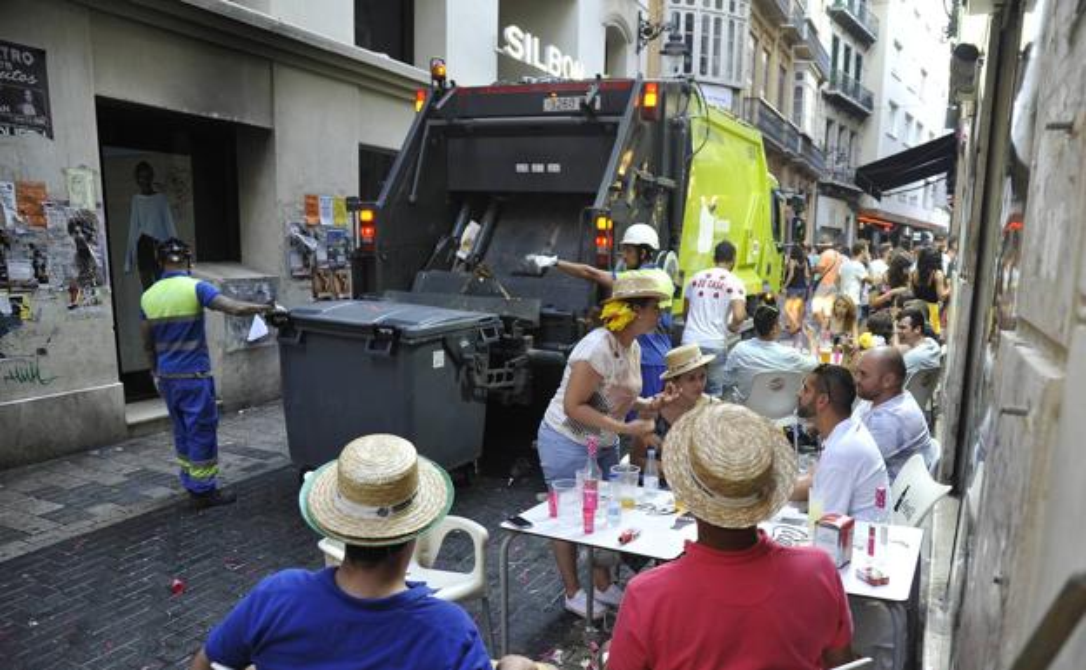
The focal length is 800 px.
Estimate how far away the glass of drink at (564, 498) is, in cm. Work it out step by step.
Opposite edges: (563, 479), (571, 524)
True size ≈ 19.6 cm
Apparent size = √((571 - 563)² + (524 - 479)²) = 46 px
Depth = focal length · true size / apparent size = 800 · 19.6 / 46 = 340.9 cm
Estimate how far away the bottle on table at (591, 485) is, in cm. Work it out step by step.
Opposite edges: (592, 437), (588, 534)
True size ≈ 38.7 cm
Apparent size = √((592 - 588)² + (534 - 437)²) = 97 px
Depth = focal length · true size / apparent size = 800 · 38.7 / 97 = 319.2 cm
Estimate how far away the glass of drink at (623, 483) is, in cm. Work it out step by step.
Opposite edges: (625, 463), (625, 509)
True size ≈ 19.7 cm
Apparent size = 509 - 463 = 46 px
Depth = focal length · true size / apparent size = 800 · 19.7 / 46 = 342.6 cm
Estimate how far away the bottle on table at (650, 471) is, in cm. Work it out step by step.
Opposite edges: (651, 448), (651, 489)
True size ≈ 18.4 cm
Apparent size = 489 - 448 = 41 px
Depth = focal length · true size / apparent size = 800 · 18.4 / 41 = 359.0 cm
